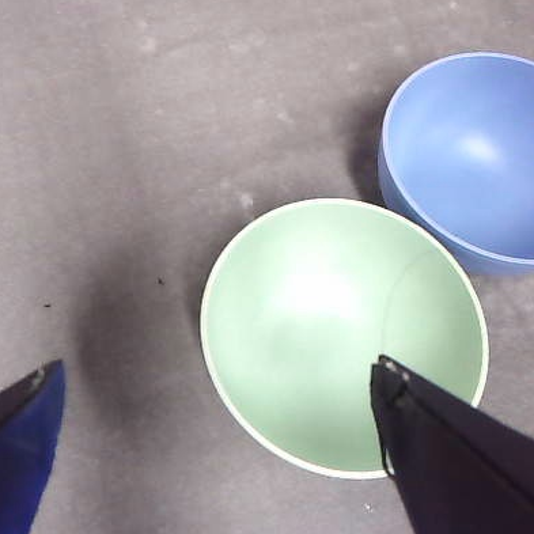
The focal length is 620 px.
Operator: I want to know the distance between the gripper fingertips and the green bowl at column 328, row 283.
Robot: It's 271 mm.
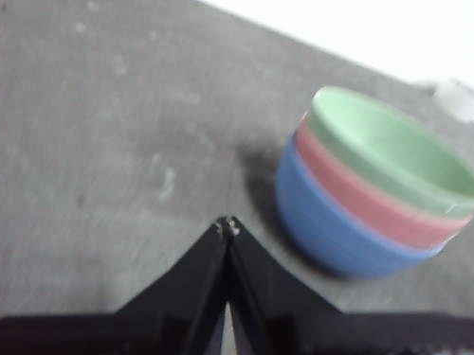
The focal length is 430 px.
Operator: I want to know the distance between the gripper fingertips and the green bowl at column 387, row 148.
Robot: It's 330 mm.
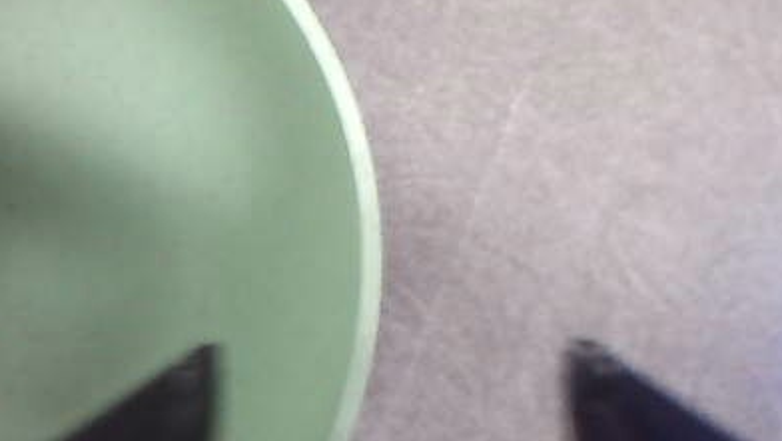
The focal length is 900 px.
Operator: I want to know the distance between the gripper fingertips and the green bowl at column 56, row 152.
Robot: It's 151 mm.
